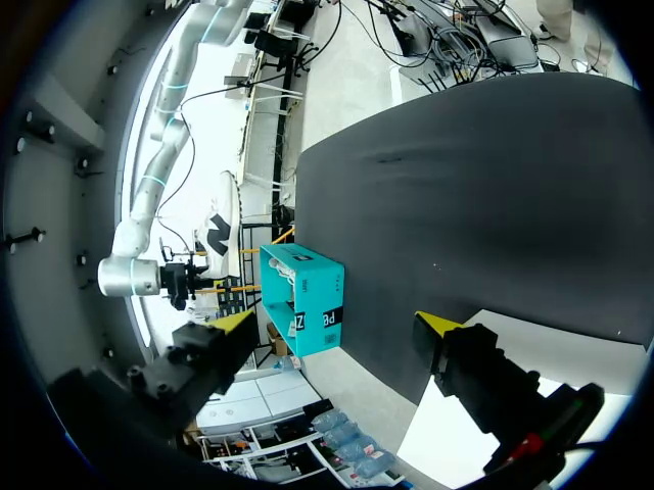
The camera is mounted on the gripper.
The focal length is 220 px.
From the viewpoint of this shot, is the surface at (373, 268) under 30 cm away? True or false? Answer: False
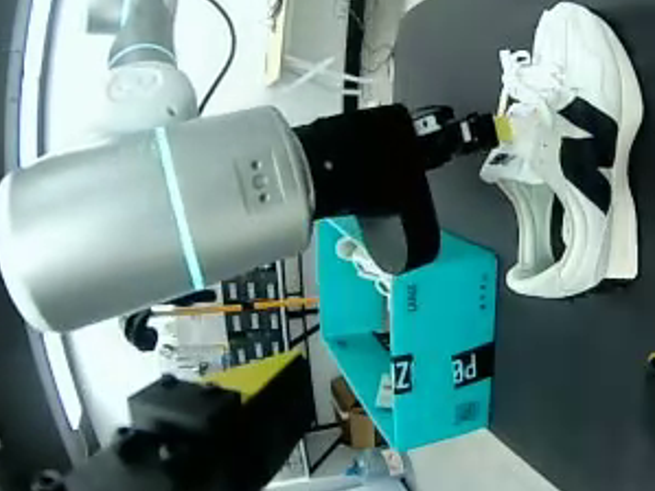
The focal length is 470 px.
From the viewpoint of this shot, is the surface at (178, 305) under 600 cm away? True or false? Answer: True
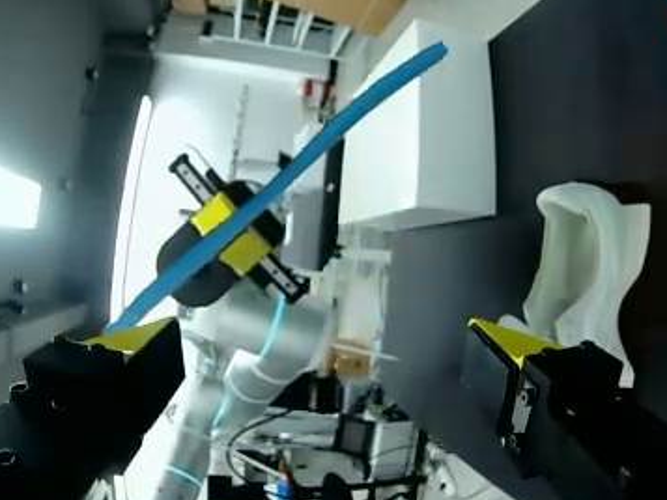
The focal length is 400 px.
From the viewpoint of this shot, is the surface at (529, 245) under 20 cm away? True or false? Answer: False
